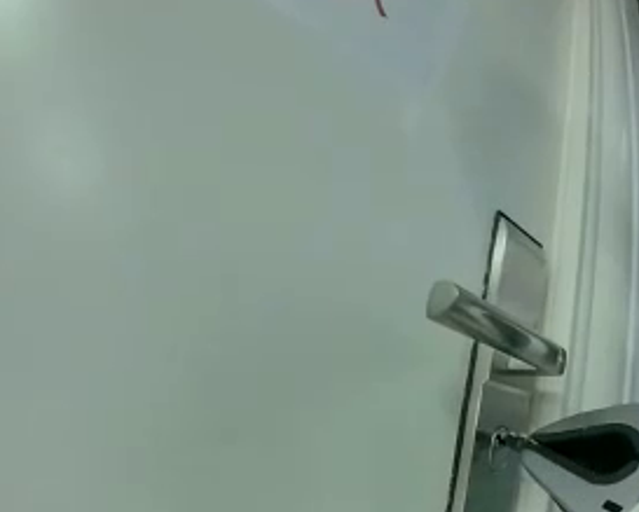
camera-to-spot at (300,270) distance: 0.217 m
distance from the spot at (232,302) to the spot at (356,148): 0.130 m
range offset the spot at (356,148) behind the spot at (303,340): 0.048 m
far object the spot at (232,302) vs the spot at (448,241): The spot at (448,241)
the spot at (303,340) to the spot at (448,241) straight line: 0.134 m
the spot at (471,241) camera range: 0.273 m
camera depth of the spot at (235,496): 0.167 m
